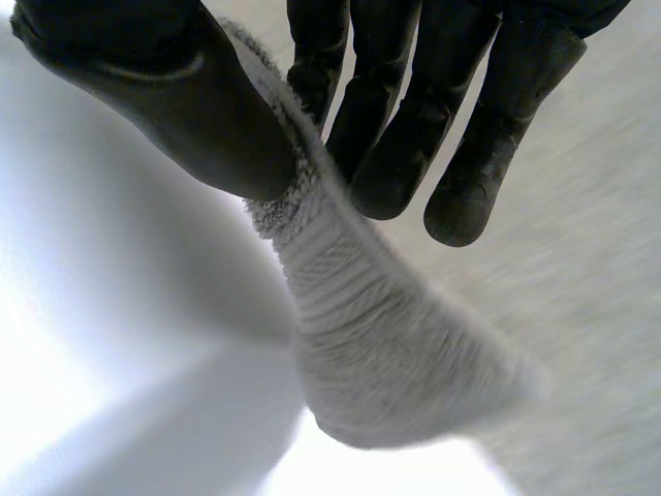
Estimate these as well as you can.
Along the viewing direction, how far away is point column 264, row 35 in centimetres?
Estimated at 69.2 cm.

which one is more distant point column 618, row 206 or point column 440, row 268
Point column 440, row 268 lies farther out.

Please give distance of point column 440, row 268 from point column 264, row 35. (Unit: centimetres)
Just about 48.6 cm.

How far from the camera would you say point column 558, row 476 is in centimetres?
Maybe 56.4 cm.

distance from point column 631, row 390 to point column 558, row 476 in centimetres?
Just about 16.0 cm.

